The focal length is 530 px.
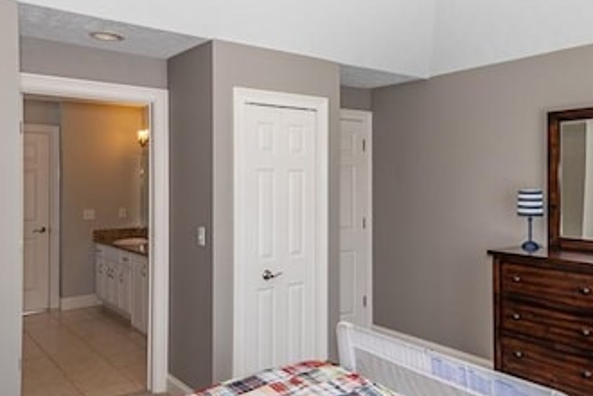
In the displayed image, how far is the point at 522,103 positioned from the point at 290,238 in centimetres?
194

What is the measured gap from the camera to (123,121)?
21.7 feet

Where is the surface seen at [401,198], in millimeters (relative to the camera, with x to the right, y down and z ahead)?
(962, -4, 4746)

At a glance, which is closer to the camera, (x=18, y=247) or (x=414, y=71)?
(x=18, y=247)

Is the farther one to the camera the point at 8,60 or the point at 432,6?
the point at 432,6

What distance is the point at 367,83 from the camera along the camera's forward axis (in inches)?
186

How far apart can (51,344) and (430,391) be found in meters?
4.09

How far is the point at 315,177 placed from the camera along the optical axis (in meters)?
3.89

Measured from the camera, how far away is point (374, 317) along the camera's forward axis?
5.14 m

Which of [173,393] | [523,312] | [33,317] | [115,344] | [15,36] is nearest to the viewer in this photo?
[15,36]

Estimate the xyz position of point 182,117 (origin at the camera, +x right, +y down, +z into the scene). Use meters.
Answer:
(-0.79, -0.57, 3.76)

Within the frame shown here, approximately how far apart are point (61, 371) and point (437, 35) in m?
3.95

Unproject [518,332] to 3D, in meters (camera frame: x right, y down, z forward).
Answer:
(1.40, 0.83, 3.31)

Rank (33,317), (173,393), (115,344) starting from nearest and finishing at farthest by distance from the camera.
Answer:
(173,393) < (115,344) < (33,317)

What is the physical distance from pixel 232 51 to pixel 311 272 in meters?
1.66

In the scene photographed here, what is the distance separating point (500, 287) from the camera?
340 cm

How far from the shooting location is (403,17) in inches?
147

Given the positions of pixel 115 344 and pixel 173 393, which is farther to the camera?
pixel 115 344

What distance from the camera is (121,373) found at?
4.36 meters

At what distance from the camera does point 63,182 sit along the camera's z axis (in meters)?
6.29

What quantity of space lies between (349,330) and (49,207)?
16.3 ft

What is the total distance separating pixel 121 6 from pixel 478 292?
3.21m

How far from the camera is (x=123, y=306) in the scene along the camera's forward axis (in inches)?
224
